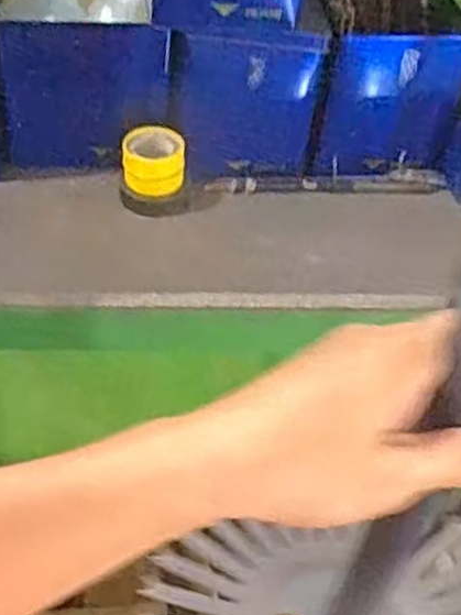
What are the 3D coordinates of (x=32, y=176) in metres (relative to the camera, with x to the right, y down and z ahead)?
(-0.200, -0.131, 0.775)

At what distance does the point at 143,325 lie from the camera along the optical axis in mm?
676

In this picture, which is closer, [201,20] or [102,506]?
[102,506]

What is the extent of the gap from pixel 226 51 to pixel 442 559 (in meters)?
0.47

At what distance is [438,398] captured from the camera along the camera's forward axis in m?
0.26

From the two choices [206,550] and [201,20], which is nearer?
[206,550]

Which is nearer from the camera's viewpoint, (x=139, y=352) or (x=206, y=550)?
(x=206, y=550)

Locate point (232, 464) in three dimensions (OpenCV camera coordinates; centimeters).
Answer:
(0.1, 5.1, 24.7)

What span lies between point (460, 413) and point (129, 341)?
1.478ft

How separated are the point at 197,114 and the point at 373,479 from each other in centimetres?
54.2

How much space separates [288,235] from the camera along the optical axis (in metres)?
0.71

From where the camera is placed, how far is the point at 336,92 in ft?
2.46

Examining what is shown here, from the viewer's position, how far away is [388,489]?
253mm

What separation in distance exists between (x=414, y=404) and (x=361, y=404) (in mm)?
18

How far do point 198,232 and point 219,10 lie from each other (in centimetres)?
18.5

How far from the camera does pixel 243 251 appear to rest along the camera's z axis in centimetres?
70.6

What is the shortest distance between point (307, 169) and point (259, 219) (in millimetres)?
105

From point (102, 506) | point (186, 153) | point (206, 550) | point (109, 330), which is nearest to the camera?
point (102, 506)

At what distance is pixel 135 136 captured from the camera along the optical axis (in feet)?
2.39

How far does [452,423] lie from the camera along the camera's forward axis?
262 mm

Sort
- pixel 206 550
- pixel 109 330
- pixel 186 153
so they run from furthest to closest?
1. pixel 186 153
2. pixel 109 330
3. pixel 206 550

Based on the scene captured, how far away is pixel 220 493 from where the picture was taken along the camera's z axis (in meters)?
0.24

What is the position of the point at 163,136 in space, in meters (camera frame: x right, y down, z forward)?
(-0.063, -0.156, 0.729)
